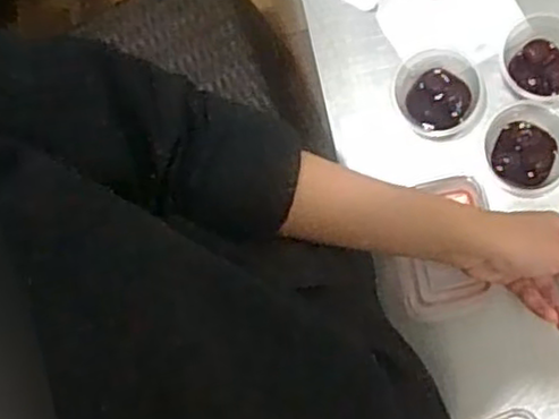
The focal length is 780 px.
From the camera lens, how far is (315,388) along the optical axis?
18.37 inches

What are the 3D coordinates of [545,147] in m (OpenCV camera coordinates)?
(0.223, -0.050, 0.621)

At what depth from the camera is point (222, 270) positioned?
0.488m

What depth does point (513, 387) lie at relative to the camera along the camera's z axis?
2.069 ft

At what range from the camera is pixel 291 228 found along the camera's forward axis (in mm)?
498

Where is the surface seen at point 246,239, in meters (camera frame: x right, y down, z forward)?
(-0.016, 0.016, 0.495)

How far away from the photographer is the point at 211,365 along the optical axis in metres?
0.468

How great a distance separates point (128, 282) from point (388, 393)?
0.162m

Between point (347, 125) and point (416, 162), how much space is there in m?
0.069

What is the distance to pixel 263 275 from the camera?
0.491 metres

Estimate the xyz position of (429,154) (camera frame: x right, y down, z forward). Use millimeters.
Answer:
(134, -48, 677)

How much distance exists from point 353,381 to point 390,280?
18.8 cm

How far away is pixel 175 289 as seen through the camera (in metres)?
0.480

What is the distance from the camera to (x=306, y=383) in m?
0.468

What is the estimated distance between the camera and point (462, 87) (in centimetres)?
65.2
